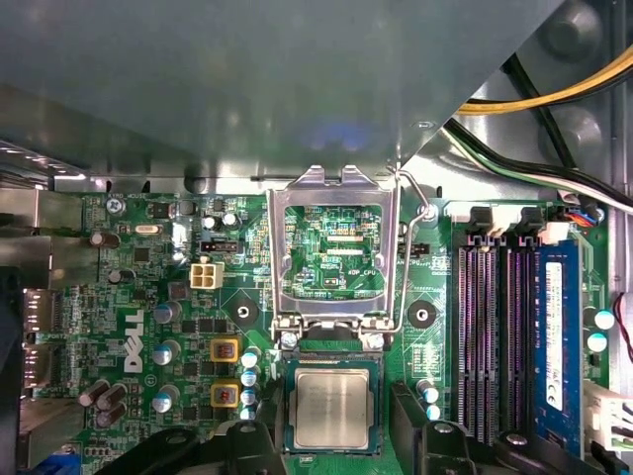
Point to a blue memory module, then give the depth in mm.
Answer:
(553,335), 145 mm

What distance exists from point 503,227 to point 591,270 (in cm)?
5.4

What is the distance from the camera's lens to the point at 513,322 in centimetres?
15.9

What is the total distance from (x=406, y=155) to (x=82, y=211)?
13.7cm

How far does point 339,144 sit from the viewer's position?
0.395ft

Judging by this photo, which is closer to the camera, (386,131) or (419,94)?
(419,94)

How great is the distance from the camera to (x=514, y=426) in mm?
158

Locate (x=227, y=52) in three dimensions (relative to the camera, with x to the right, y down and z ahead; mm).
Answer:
(-15, -32, 66)

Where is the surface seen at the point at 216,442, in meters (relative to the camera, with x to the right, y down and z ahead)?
(-0.027, 0.054, 0.104)

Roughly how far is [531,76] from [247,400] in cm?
19.1

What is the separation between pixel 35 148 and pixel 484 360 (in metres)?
0.19

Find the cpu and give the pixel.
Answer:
(333, 412)

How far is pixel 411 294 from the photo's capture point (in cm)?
16.6

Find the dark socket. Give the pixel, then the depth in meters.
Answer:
(380, 406), 0.161 meters

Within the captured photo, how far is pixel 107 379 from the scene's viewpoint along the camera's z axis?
0.539 feet

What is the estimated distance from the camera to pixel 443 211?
16.7cm

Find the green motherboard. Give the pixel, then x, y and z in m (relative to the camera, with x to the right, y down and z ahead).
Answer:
(248, 289), at (-0.029, 0.020, 0.166)

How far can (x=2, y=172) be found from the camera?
14.6 cm

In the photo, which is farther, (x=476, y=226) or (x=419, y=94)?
(x=476, y=226)

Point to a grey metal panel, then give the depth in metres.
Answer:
(248, 90), 0.082 metres

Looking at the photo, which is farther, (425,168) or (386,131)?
(425,168)

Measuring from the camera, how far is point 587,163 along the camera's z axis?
0.18 metres
